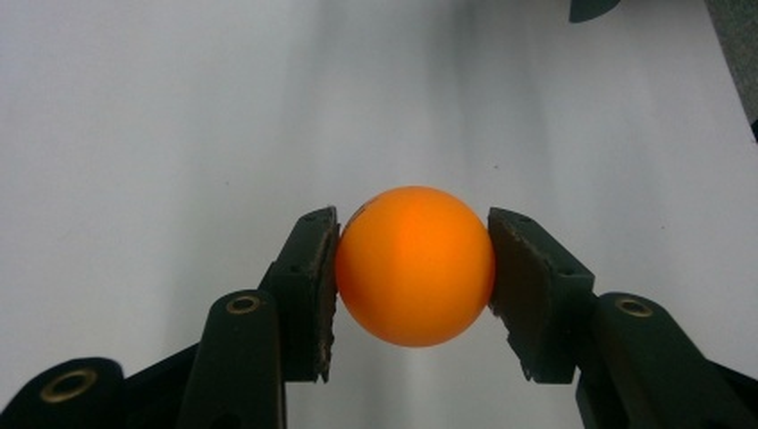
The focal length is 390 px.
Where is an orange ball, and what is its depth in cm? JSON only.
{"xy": [413, 260], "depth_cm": 7.3}
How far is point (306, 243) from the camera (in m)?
0.078
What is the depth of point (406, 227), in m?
0.076
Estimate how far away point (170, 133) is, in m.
0.216
